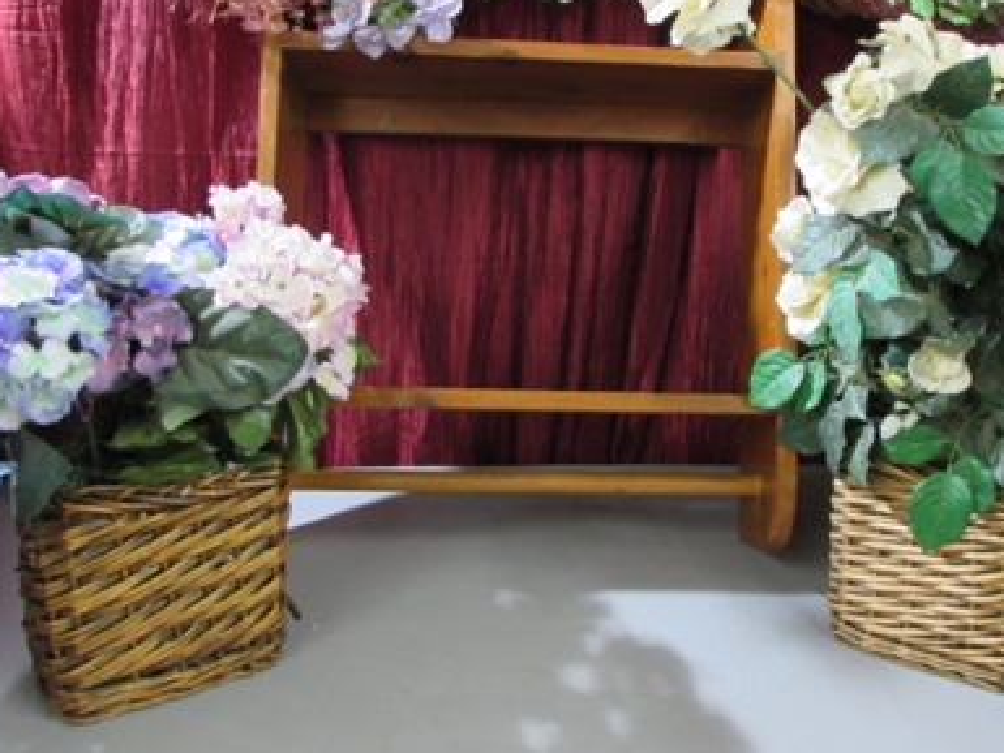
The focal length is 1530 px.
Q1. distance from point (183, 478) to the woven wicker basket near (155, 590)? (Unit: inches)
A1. Estimated: 3.4 in.

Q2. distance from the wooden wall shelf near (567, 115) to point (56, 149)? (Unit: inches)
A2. Estimated: 19.0 in.

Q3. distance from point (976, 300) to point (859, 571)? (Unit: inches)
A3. Estimated: 9.5 in.

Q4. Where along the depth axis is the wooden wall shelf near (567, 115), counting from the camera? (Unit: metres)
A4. Roughly 1.466 m from the viewpoint.

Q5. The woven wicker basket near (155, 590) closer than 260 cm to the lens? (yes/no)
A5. Yes

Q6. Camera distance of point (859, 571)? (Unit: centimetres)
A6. 123.4 cm, roughly.

